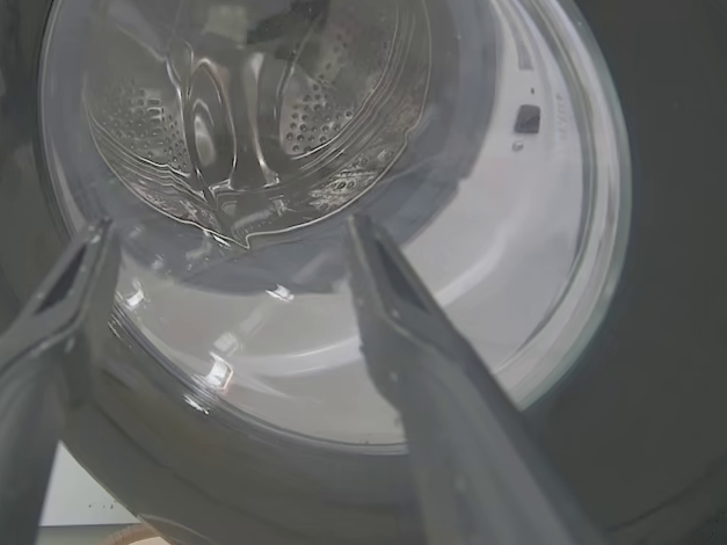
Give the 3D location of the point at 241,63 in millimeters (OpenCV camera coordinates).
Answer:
(-91, -159, 412)

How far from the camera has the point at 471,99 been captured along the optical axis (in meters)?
0.45

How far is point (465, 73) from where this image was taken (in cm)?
43.4

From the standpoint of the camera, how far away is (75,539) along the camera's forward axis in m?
0.59

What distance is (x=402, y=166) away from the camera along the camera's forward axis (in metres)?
0.49

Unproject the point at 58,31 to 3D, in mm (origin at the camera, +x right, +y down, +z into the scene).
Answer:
(-195, -155, 323)

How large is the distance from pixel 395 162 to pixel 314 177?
0.07 metres

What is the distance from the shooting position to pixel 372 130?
0.47 metres

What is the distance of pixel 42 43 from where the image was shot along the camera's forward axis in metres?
0.32

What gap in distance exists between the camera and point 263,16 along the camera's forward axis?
0.39 m

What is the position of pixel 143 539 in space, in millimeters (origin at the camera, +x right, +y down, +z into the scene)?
(-180, 220, 467)

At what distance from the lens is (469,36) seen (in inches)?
16.37

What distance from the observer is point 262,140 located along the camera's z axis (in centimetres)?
45.4
